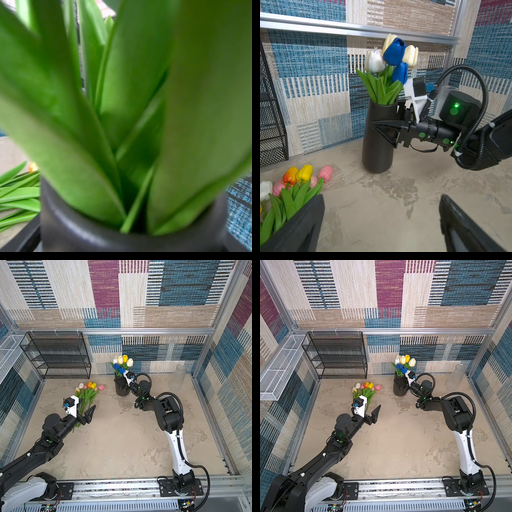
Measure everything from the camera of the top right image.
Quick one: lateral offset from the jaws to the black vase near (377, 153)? left 0.5 cm
